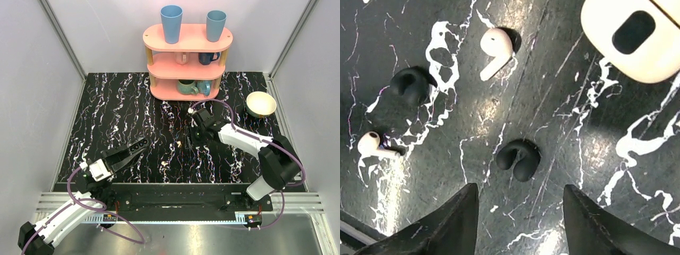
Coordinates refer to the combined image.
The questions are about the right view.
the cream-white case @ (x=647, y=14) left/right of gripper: right
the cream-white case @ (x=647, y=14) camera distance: 5 in
